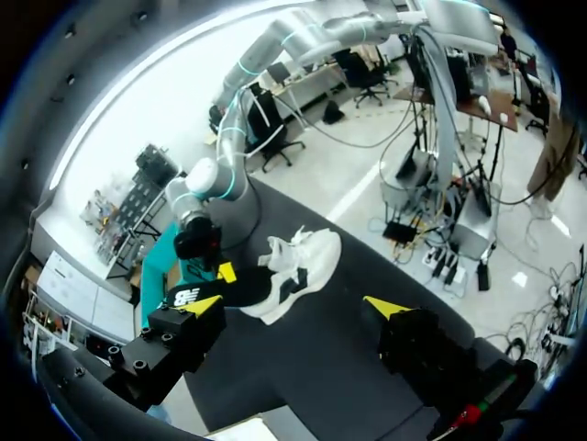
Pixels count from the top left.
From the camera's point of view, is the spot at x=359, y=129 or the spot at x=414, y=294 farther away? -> spot at x=359, y=129
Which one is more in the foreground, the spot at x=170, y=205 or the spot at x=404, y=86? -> spot at x=170, y=205
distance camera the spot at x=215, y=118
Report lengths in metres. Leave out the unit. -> 2.49
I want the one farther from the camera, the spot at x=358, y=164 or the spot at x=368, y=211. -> spot at x=358, y=164
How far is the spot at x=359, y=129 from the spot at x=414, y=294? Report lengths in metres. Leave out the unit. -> 2.42
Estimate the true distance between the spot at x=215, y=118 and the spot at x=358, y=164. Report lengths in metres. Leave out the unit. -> 2.22
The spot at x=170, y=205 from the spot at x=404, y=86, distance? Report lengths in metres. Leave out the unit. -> 4.00
